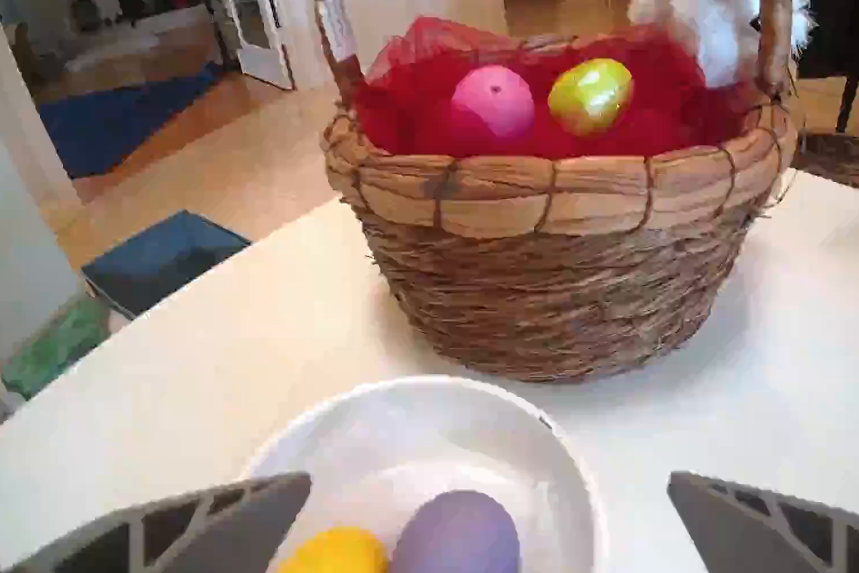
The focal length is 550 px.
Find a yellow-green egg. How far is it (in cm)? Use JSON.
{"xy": [590, 94], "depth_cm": 25.8}
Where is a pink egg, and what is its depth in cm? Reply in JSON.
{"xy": [494, 102], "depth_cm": 24.5}
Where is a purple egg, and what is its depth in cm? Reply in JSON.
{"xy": [456, 570], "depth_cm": 16.9}
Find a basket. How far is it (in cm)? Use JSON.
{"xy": [556, 278], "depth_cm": 23.5}
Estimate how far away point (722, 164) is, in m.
0.208
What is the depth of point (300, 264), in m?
0.402
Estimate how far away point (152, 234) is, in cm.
143.5
